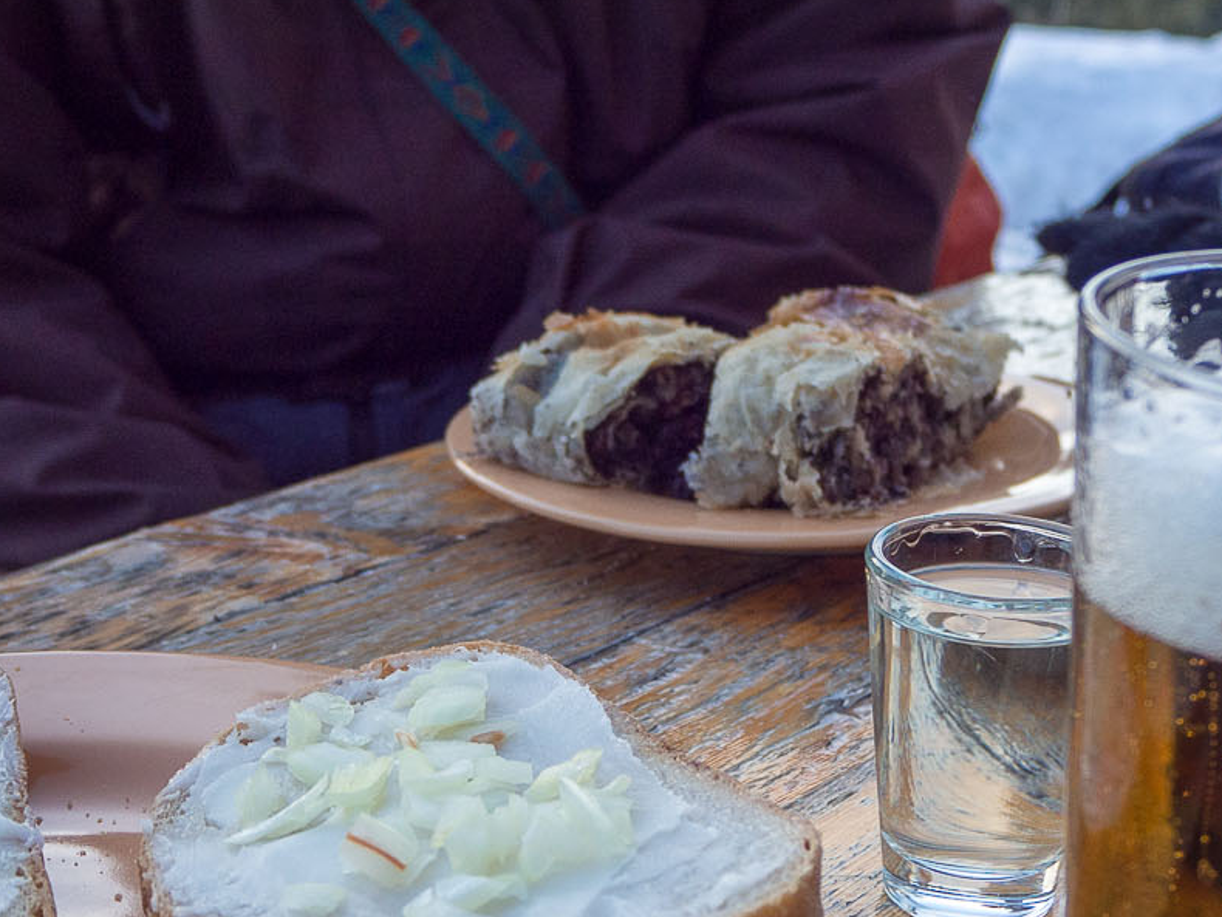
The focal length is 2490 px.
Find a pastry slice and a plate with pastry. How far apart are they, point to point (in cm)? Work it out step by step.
Pastry slice: pixel (843, 402), depth ~ 68.3 cm
Plate with pastry: pixel (766, 426), depth ~ 68.5 cm
Gap across the image ~ 2.2 cm
Depth gap = 68.5 - 68.3 = 0.2 cm
Straight-line distance = sqrt(gap across the image**2 + depth gap**2) = sqrt(2.2**2 + 0.2**2) = 2.2 cm
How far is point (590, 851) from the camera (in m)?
0.439
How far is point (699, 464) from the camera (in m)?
0.689
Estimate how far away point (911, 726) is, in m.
0.489
